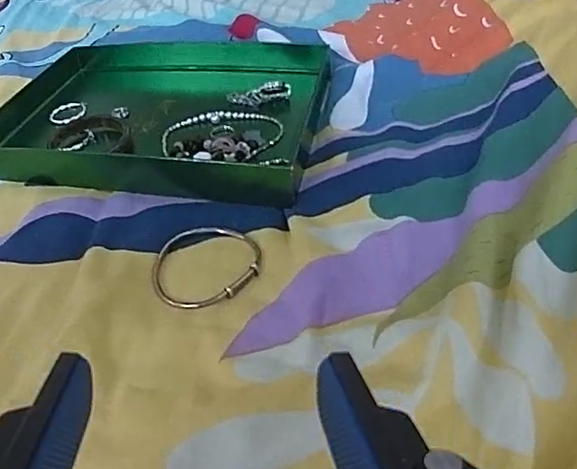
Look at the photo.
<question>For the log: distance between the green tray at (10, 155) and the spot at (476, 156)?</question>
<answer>37.1 centimeters</answer>
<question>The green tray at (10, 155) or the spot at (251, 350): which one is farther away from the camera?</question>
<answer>The green tray at (10, 155)</answer>
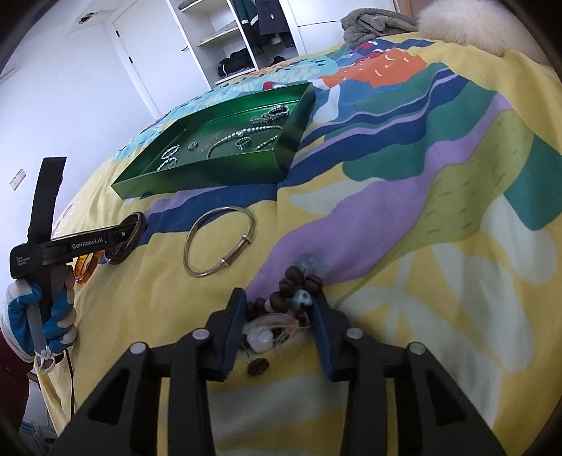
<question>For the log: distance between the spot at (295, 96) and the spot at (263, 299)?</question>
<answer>32.5 centimeters</answer>
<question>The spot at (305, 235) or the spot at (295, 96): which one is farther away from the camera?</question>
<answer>The spot at (295, 96)</answer>
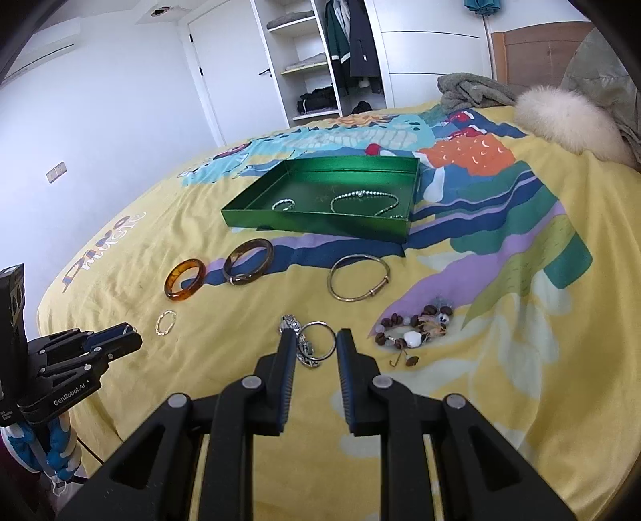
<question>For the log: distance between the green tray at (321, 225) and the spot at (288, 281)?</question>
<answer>9.1 centimeters</answer>
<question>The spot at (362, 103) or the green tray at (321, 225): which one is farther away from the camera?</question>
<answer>The spot at (362, 103)</answer>
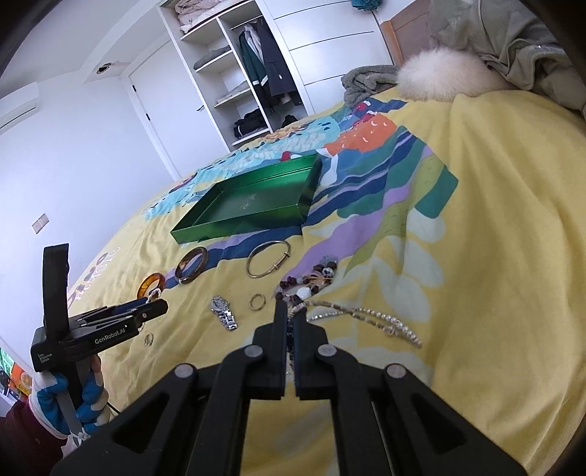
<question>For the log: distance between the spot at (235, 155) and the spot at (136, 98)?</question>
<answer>225.8 centimeters</answer>
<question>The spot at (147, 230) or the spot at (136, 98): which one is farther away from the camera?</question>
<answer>The spot at (136, 98)</answer>
